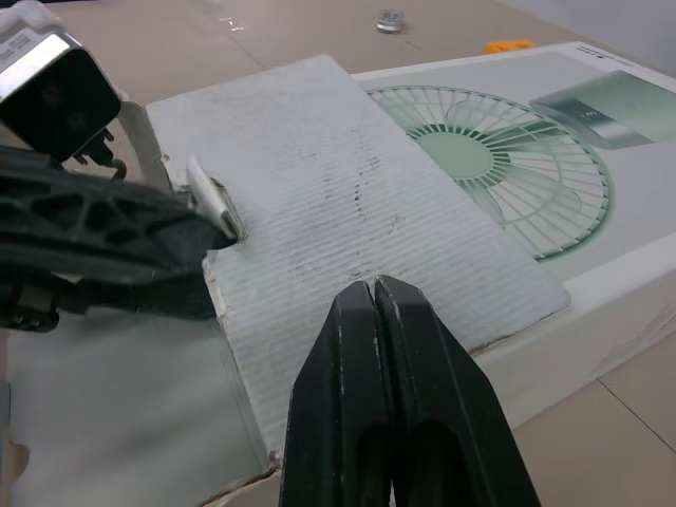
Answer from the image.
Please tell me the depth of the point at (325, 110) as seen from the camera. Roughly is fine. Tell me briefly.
The point at (325, 110) appears at a camera distance of 0.16 m.
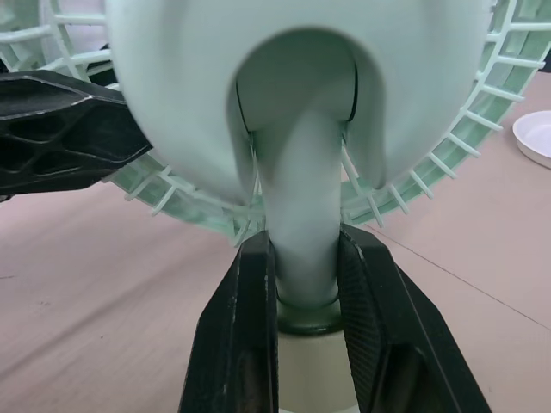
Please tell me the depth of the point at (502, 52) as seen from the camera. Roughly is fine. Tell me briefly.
The point at (502, 52) appears at a camera distance of 0.09 m.
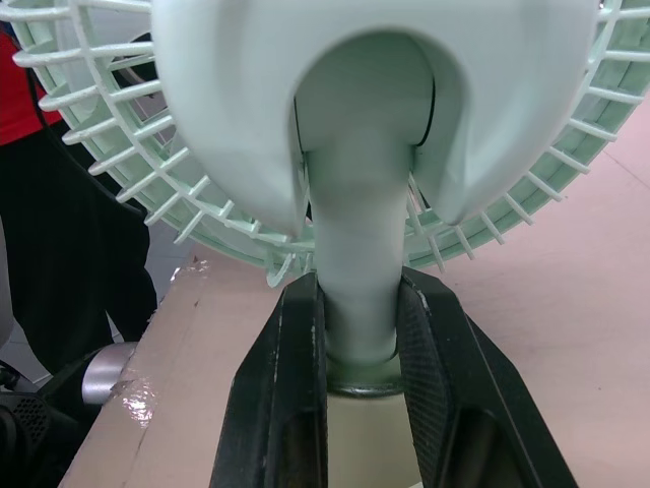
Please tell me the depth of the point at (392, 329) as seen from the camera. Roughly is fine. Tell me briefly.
The point at (392, 329) appears at a camera distance of 0.09 m.
